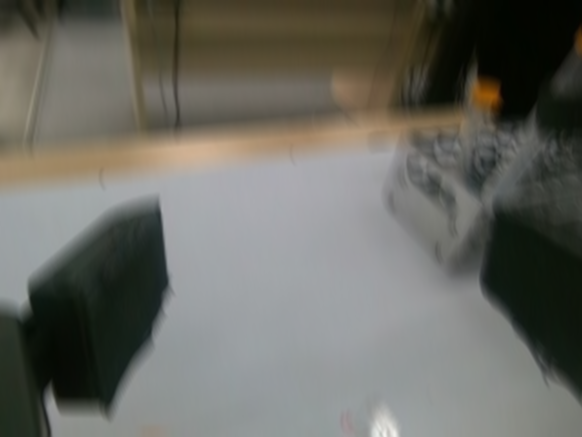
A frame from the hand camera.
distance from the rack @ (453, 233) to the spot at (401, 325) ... 90mm
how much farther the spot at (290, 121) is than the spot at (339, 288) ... 1804mm
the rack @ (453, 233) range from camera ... 320mm
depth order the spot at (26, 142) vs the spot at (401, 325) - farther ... The spot at (26, 142)
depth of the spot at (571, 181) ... 327mm
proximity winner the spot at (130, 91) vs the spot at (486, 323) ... The spot at (486, 323)
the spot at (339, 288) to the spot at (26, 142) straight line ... 1815mm
